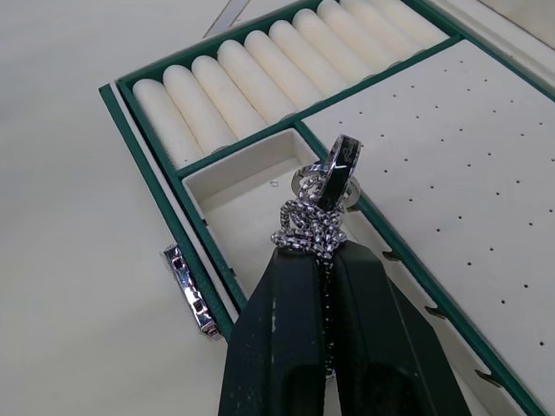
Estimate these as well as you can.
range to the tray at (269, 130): 15.3 cm
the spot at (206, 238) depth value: 13.0 cm
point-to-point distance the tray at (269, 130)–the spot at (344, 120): 3.1 cm
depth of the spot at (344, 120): 15.1 cm
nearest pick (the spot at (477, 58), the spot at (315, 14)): the spot at (477, 58)
